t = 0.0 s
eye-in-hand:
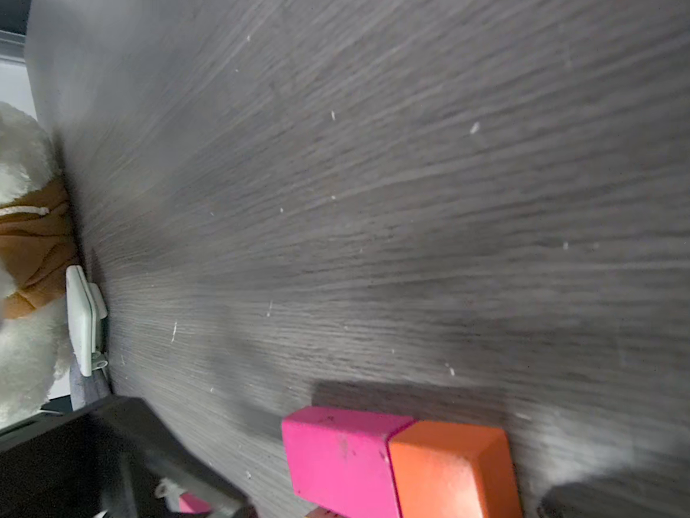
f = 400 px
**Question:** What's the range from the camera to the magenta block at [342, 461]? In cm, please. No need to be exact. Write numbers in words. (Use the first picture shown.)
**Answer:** twelve centimetres

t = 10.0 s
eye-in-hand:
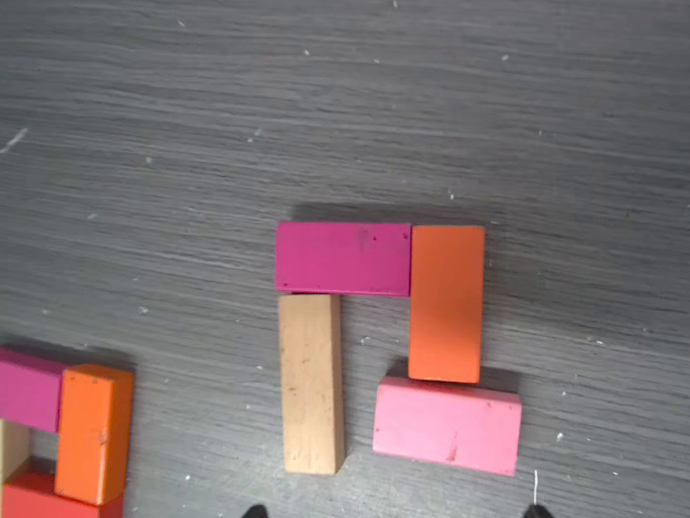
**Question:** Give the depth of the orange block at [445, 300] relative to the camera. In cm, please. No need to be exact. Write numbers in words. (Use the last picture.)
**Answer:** sixteen centimetres

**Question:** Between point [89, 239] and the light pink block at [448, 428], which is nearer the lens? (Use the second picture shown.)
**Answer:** the light pink block at [448, 428]

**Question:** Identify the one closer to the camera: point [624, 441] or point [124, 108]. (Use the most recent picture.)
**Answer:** point [624, 441]

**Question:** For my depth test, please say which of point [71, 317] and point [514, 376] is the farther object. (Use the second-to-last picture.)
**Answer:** point [71, 317]

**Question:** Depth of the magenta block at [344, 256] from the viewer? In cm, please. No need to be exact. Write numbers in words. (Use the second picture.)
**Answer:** seventeen centimetres

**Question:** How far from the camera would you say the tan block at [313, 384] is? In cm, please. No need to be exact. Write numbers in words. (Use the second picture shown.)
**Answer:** seventeen centimetres

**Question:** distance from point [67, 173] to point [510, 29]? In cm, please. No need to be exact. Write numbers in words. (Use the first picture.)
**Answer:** fifty-seven centimetres

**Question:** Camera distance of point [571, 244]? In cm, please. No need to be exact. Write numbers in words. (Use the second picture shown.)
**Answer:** fifteen centimetres

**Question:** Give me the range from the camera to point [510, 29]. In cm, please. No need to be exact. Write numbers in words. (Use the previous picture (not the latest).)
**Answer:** eight centimetres

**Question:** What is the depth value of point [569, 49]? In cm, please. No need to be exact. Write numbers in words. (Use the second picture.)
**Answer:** sixteen centimetres

